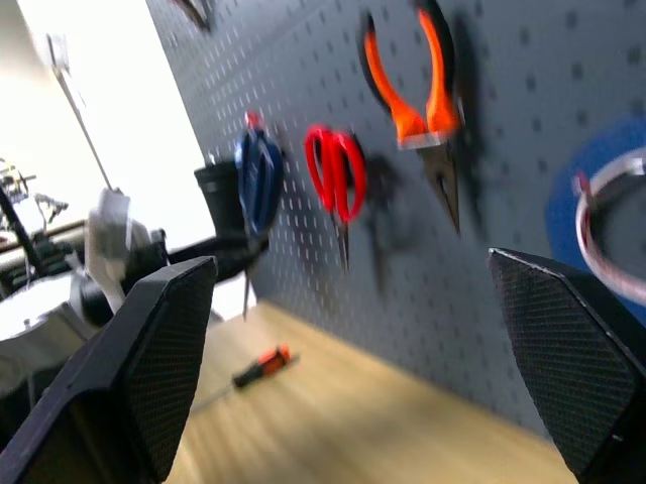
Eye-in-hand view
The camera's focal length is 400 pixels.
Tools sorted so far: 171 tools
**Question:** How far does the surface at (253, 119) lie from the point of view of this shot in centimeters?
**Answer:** Approximately 48 centimetres.

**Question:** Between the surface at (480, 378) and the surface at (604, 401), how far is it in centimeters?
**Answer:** Around 33 centimetres, point to point.

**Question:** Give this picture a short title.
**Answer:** Tools on a Gray Pegboard

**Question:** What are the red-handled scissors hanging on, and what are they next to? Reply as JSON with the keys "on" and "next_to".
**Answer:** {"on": "gray pegboard", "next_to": "orange-and-black pliers"}

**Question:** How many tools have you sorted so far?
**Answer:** I have sorted 171 tools so far.

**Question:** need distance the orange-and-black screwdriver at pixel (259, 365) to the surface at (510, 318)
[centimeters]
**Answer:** Approximately 51 centimetres.

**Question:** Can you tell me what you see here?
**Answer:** A gray pegboard holds pliers, scissors and a roll of blue tape above a light wooden surface, with my two dark gripper fingers in the foreground.

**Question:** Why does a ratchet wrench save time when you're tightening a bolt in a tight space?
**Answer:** It lets you swing the handle back and forth without lifting it off the bolt.

